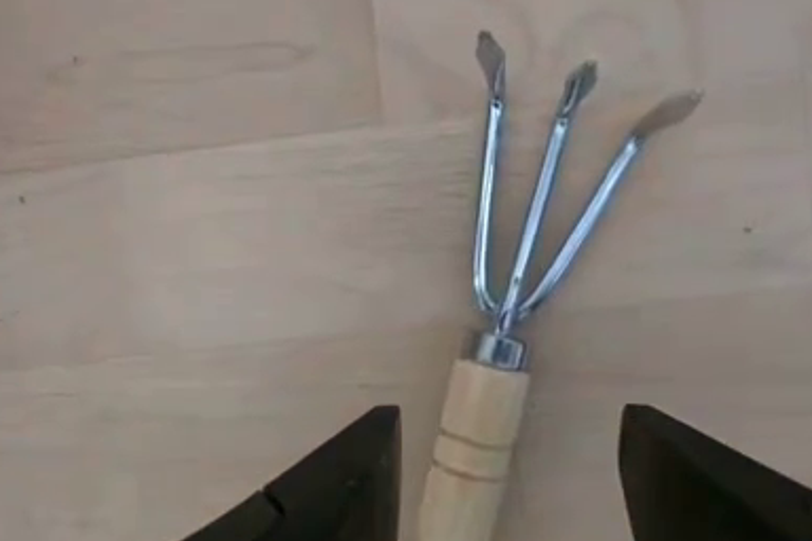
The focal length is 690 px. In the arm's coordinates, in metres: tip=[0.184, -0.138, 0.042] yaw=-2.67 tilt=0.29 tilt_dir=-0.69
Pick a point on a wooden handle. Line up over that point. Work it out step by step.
Wooden handle: pixel (489, 387)
Where the gripper would land: (511, 376)
Offset right in the picture ≈ -0.004 m
Offset up in the picture ≈ -0.002 m
Picture right, in the arm's axes = (cos(yaw), sin(yaw)) = (cos(-2.67), sin(-2.67)) = (-0.891, -0.454)
Picture up, in the arm's axes = (-sin(yaw), cos(yaw)) = (0.454, -0.891)
Move = offset right * picture right + offset up * picture up = -0.004 * (-0.891, -0.454) + (-0.002) * (0.454, -0.891) = (0.003, 0.004) m
Target = tip + move = (0.184, -0.138) + (0.003, 0.004) = (0.187, -0.134) m
Distance to move = sqrt(0.003^2 + 0.004^2) = 0.005 m
Lined up before moving (within 0.02 m)? 0.005 < 0.02, so yes
